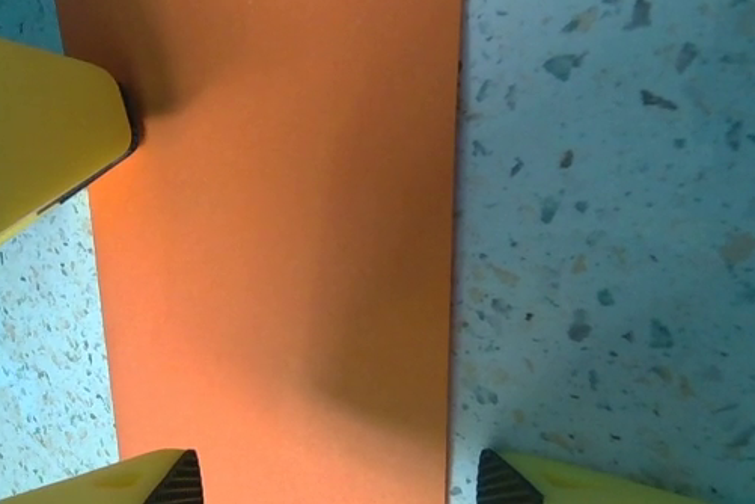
(1) how far do I still have to push forward to be even with the orange paper @ 278,27
(in mm) A rough figure will do.
Solution: 37 millimeters.
(2) Would the jaws have to travel up or down in the wrist-cam image to be aimed directly at the orange paper @ 278,27?
Solution: Up.
(3) Which side of the fingers is the orange paper @ 278,27 on, and how far over? (in mm) A rough figure will do.
Solution: 11 millimeters left.
